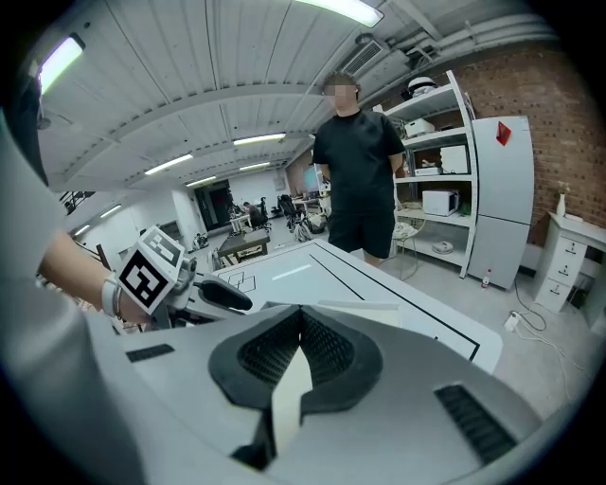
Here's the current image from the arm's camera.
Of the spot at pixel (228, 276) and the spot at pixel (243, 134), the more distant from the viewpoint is the spot at pixel (243, 134).
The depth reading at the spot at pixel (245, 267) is 64.0cm.
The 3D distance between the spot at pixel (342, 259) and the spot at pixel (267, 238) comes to 125.8cm.
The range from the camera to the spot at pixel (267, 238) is 164.8cm.
